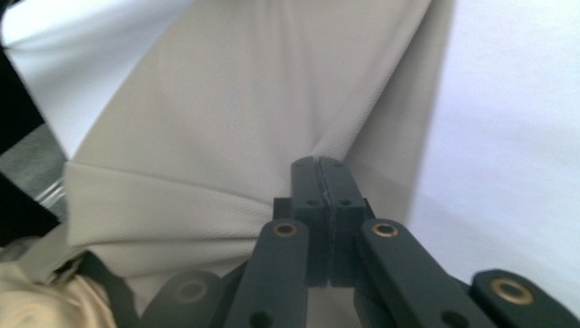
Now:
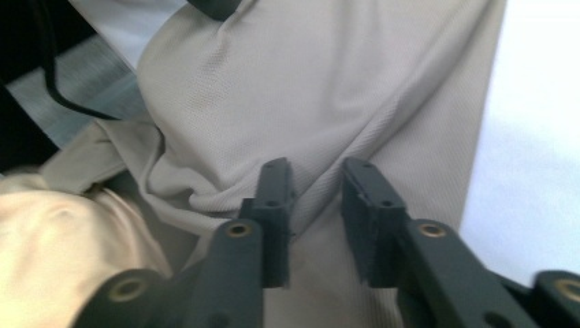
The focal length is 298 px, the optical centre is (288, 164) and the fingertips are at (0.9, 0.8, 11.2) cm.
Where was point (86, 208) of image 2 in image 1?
[52, 310]
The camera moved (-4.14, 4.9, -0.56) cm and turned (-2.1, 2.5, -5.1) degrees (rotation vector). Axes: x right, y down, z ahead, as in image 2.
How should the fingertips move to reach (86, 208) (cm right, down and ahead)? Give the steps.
In image 1: (52, 310)
Lens distortion: small
With the camera's turn undone = (52, 310) rotated by (2.1, -2.5, 5.1) degrees = (22, 279)
Shift in y = 279 - 208 = 71 px
Pixels from centre = 279 - 164 = 115 px
Depth = (focal length · move down - pixels from centre · move ahead) / shift = (298 · 4.9 - 115 · (-0.56)) / 71 = (1460.2 - (-64.4)) / 71 = 1524.6 / 71 = 21.5 cm
Right of the camera ≈ -14.8 cm
Down from the camera ≈ 3.2 cm
From the fingertips = (right, down, depth) - fingertips = (-14.8, 3.2, 21.5) - (0.9, 0.8, 11.2) = (-15.7, 2.4, 10.3) cm
Between the fingers? no
